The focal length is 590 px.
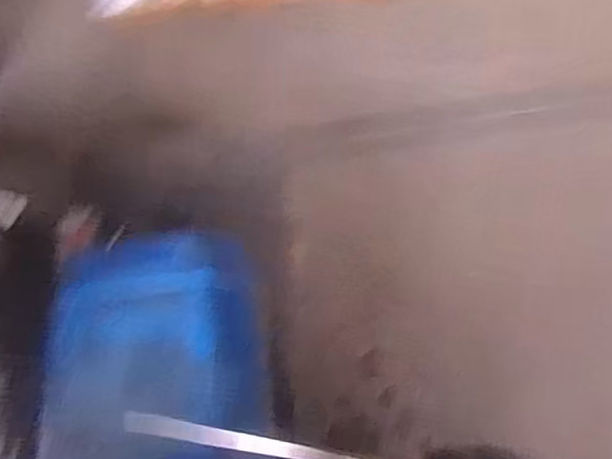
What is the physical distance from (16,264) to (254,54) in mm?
1185

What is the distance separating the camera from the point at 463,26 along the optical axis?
2.095 m

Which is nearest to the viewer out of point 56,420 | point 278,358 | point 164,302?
point 56,420

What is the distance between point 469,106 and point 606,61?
0.450 meters

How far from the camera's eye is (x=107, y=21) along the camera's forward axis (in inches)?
71.73

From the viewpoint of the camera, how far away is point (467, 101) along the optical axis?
2.032m

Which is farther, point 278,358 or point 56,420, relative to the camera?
point 278,358

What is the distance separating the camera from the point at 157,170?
1315 mm

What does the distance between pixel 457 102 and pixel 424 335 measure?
92.9cm

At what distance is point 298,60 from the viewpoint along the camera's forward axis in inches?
87.23

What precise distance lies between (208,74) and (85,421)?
1.549 m

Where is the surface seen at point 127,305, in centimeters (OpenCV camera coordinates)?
(-24.4, 11.1, 84.2)

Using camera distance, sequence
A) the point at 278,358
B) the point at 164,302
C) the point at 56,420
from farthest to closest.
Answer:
the point at 278,358 → the point at 164,302 → the point at 56,420

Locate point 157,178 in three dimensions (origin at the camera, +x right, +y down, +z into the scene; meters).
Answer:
(-0.303, -0.099, 1.297)

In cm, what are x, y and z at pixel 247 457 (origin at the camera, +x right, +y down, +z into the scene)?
(-7.5, 30.5, 76.1)

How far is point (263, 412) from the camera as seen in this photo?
3.005 feet

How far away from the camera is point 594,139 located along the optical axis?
180.9 centimetres

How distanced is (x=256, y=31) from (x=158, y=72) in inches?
14.43

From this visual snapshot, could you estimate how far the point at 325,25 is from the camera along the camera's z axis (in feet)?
7.052

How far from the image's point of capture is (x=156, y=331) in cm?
83.3

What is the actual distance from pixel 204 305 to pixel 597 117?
1520 millimetres
